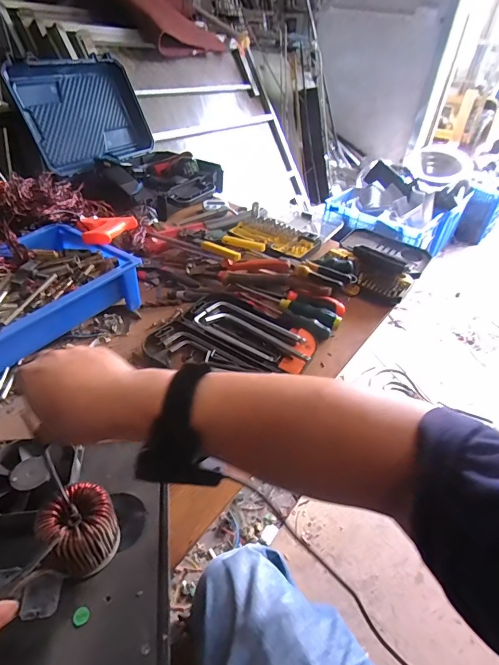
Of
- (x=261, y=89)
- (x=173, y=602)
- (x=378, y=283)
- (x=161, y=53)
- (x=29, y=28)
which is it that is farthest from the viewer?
(x=261, y=89)

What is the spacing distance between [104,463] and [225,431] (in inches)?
8.28

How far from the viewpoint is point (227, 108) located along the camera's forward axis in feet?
7.274

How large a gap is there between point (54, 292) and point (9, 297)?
6.0 cm

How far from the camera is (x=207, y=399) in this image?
265 mm

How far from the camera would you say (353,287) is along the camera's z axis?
0.721m

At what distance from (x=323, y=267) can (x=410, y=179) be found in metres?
2.140

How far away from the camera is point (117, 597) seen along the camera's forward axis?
323 mm

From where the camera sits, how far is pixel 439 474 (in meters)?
0.215

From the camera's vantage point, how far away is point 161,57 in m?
1.743

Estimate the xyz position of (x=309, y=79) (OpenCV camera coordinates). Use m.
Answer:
(0.371, -1.555, 2.347)

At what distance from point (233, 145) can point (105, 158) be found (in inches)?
61.57

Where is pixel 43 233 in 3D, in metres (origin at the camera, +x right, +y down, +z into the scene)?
(-0.354, -0.171, 0.657)

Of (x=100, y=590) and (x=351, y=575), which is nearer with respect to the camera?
(x=100, y=590)

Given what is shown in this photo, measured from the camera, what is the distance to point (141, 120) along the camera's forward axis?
1.100 m

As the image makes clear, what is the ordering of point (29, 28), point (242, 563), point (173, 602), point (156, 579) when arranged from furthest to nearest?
point (29, 28) > point (173, 602) > point (242, 563) > point (156, 579)

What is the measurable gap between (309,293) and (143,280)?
30.7 cm

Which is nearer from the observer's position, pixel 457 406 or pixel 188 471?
pixel 188 471

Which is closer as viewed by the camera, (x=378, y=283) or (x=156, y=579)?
(x=156, y=579)

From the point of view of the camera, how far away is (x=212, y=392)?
0.266 metres

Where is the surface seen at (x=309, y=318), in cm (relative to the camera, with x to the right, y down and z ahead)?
(9.8, -2.2, 62.3)

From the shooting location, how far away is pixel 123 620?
1.020ft

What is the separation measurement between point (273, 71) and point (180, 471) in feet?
8.640
